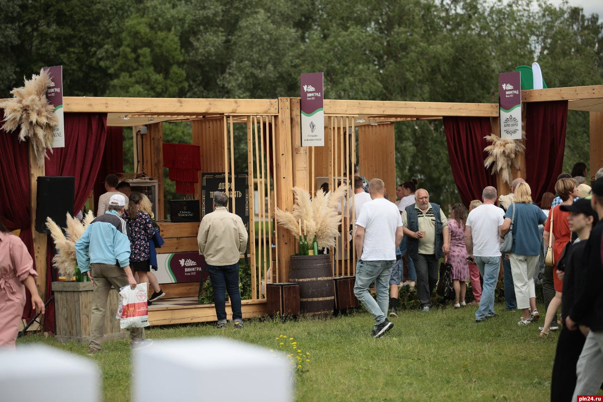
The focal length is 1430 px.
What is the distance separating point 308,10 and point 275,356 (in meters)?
42.3

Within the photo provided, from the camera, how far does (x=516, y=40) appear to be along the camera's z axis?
3804 centimetres

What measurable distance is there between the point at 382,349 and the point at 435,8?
90.0 feet

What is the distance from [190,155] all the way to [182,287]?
336 cm

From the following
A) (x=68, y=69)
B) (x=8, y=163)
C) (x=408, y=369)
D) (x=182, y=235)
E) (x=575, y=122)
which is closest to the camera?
(x=408, y=369)

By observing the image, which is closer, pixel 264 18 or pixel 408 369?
pixel 408 369

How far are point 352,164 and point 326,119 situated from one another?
7.03 ft

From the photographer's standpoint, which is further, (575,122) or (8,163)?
(575,122)

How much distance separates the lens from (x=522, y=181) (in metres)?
16.2

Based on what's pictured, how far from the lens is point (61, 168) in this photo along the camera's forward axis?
16794 millimetres

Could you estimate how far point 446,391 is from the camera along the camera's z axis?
10.9 m

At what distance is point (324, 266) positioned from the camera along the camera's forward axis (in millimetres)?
17679

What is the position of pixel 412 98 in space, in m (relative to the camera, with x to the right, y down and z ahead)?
(2.89, -2.67, 37.16)

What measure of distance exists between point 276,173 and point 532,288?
13.6ft

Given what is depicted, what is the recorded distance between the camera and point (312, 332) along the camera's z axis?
15.6 meters

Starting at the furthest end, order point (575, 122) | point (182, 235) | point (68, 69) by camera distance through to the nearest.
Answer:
point (68, 69) > point (575, 122) > point (182, 235)

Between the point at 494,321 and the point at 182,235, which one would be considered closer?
the point at 494,321

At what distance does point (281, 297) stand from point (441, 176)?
2009cm

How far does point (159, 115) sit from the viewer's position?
58.7 ft

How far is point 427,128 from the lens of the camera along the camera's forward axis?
123 feet

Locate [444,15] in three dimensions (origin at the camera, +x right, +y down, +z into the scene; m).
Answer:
(4.02, -5.20, 40.13)

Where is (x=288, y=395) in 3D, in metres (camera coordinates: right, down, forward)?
(-0.05, 0.72, 5.26)

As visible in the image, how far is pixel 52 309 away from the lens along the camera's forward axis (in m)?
16.3
